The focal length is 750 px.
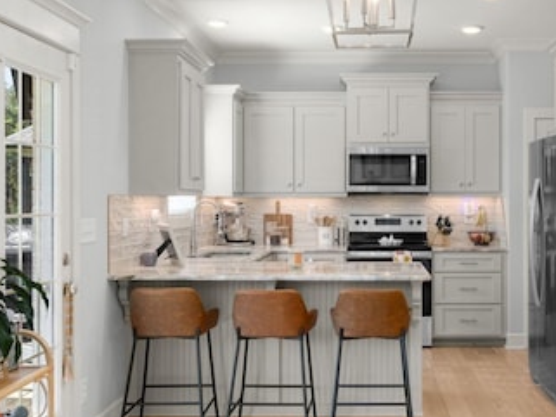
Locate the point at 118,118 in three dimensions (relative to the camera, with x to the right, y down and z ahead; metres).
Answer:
(-0.98, -0.56, 4.80)

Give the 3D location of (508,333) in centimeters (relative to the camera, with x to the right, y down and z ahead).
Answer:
(215, 117, 680)

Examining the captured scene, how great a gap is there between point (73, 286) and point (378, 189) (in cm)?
377

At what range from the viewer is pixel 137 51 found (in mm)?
4992

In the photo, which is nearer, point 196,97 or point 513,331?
point 196,97

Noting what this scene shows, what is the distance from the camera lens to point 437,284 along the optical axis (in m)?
6.91

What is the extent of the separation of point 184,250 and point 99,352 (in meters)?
2.01

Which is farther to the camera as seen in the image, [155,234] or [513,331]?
[513,331]

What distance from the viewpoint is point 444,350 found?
22.4ft

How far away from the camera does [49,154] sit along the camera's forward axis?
3.79 meters

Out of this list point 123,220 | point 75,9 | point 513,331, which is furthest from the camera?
point 513,331

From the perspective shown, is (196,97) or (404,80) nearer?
(196,97)

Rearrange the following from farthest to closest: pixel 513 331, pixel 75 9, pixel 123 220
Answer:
pixel 513 331, pixel 123 220, pixel 75 9

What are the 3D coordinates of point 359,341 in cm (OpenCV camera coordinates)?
(52, 85, 472)

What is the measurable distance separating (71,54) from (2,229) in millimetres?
1104

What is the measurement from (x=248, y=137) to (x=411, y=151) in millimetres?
1610

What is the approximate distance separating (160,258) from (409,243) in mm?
2748

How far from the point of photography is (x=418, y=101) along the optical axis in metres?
7.06

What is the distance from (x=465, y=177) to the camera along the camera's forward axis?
713 centimetres

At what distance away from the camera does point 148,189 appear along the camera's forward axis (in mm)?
5018

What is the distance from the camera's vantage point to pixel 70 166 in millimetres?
3936

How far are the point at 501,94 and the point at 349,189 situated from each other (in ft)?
5.72

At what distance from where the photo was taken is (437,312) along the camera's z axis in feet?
22.7
